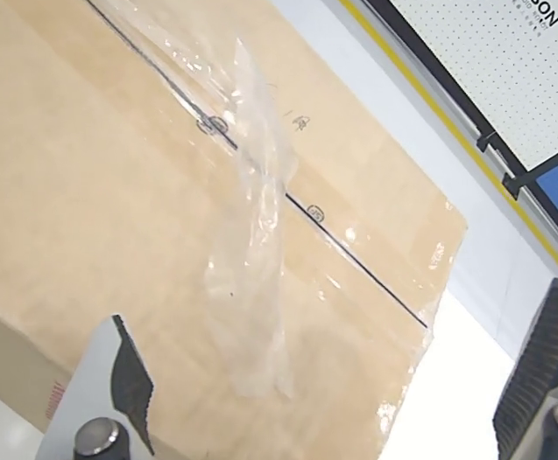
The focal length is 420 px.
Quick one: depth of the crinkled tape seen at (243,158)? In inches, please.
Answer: 8.5 in
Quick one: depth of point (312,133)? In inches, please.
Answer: 10.0 in
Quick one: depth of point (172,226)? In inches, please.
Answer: 7.0 in
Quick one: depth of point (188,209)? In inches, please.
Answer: 7.4 in
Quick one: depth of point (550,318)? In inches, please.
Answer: 3.3 in
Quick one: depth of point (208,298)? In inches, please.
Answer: 6.8 in
